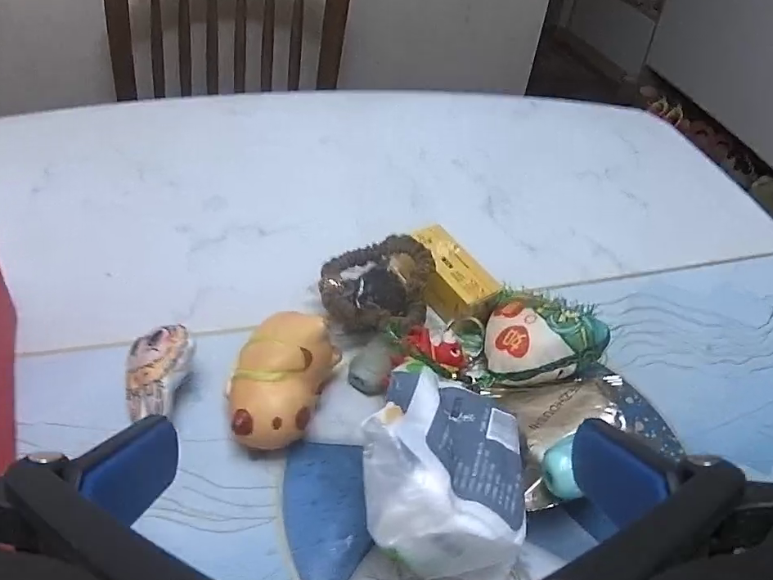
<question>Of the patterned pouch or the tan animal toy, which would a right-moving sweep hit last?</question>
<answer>the tan animal toy</answer>
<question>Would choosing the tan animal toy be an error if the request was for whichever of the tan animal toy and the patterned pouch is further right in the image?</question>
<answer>no</answer>
